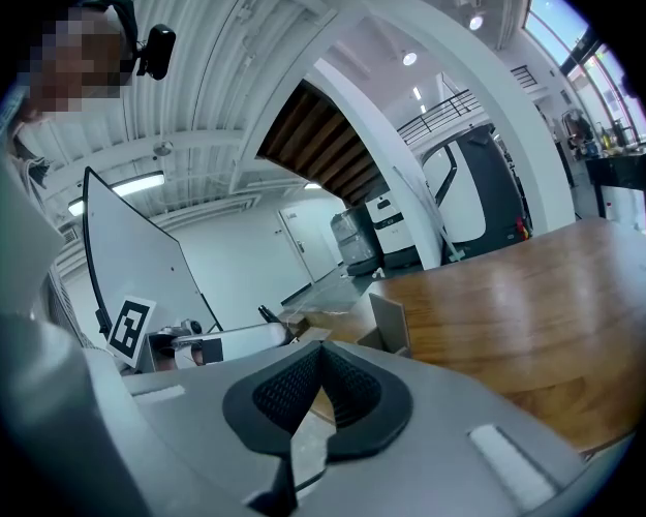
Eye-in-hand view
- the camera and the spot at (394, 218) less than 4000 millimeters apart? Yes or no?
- Yes
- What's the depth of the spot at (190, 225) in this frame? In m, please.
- 2.403 meters
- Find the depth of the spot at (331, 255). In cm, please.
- 422.0 centimeters
